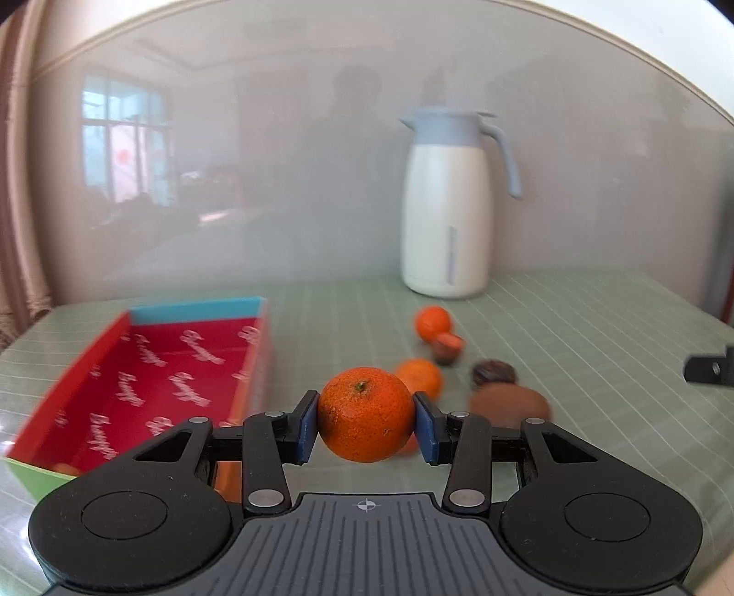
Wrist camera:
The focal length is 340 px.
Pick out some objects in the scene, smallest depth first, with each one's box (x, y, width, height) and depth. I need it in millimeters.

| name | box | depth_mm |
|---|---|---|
| dark brown fruit | [469, 382, 83, 47] | 202 |
| dark brown fruit | [472, 359, 45, 28] | 263 |
| red box | [7, 298, 263, 202] | 305 |
| dark brown fruit | [431, 332, 34, 34] | 306 |
| white thermal jug | [401, 107, 120, 191] | 421 |

